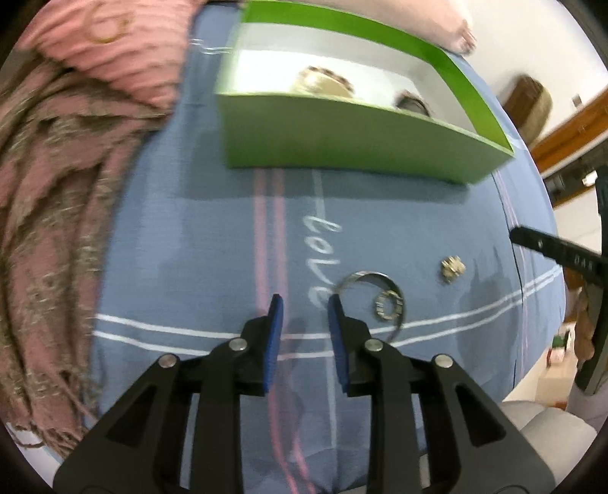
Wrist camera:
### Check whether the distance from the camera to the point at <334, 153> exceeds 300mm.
nope

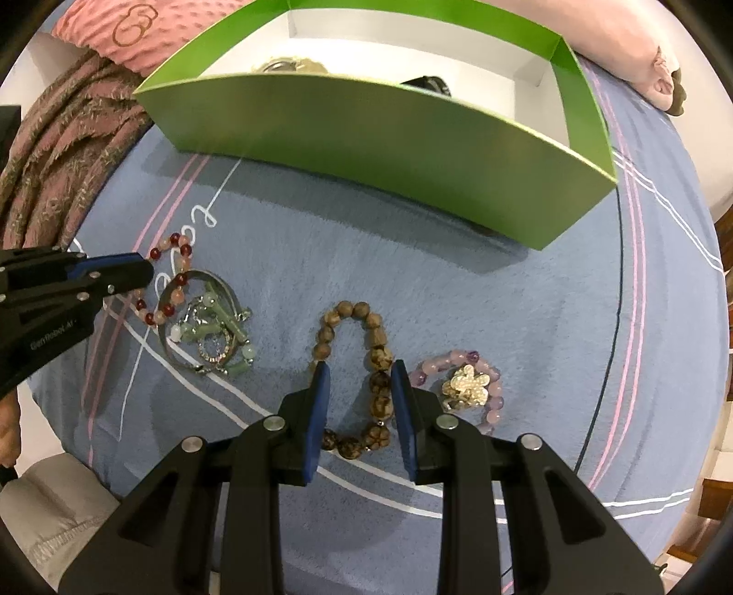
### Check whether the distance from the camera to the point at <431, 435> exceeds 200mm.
nope

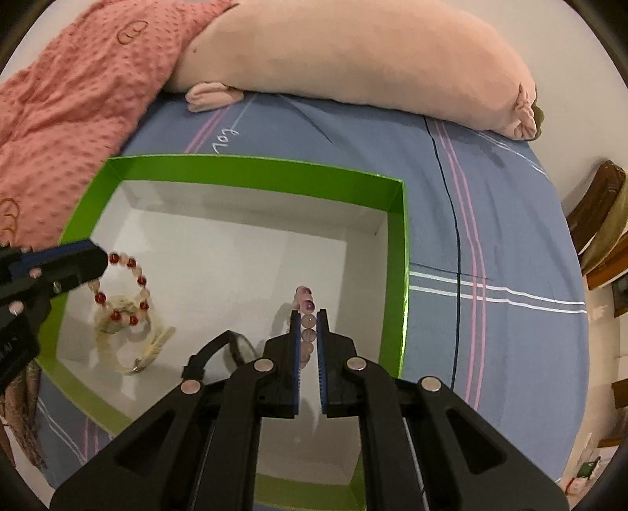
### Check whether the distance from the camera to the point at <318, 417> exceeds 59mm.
yep

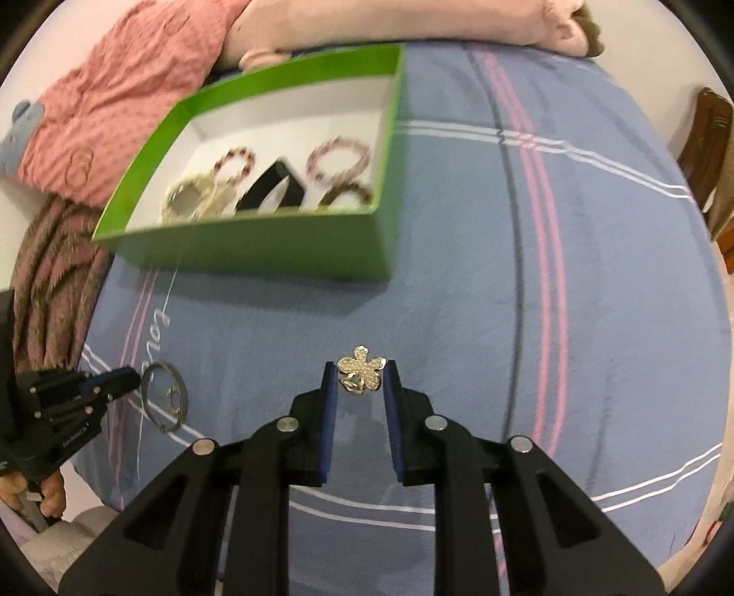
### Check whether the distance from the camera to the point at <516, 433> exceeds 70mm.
yep

